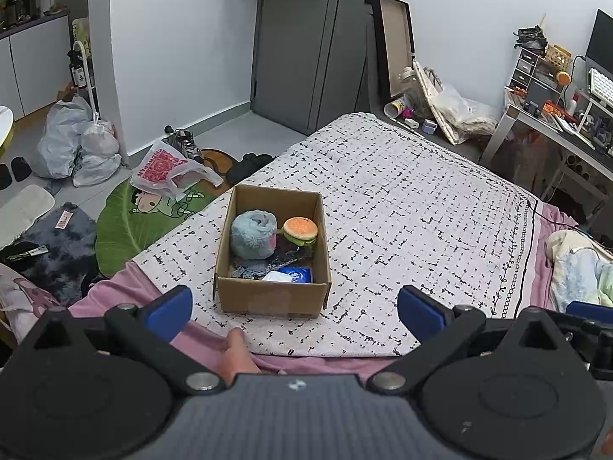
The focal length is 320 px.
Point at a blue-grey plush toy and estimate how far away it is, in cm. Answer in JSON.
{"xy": [252, 229], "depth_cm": 47.1}
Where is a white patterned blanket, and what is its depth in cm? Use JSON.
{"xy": [411, 213], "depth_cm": 65.5}
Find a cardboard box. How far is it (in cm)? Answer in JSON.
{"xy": [238, 296], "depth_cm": 41.3}
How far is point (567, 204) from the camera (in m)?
1.008
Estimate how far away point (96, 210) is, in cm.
116.1
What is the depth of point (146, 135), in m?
1.403
